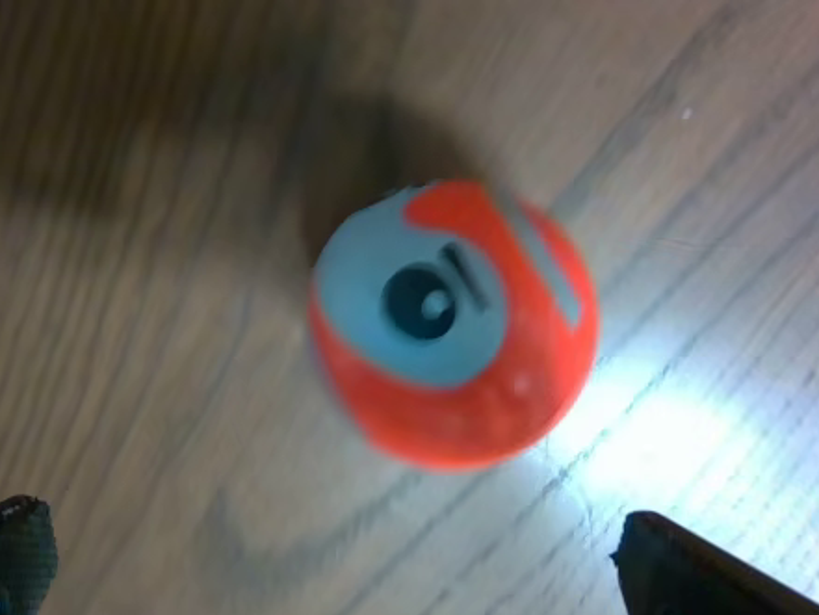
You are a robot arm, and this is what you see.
Edge to edge, the orange ball spans 5 centimetres.
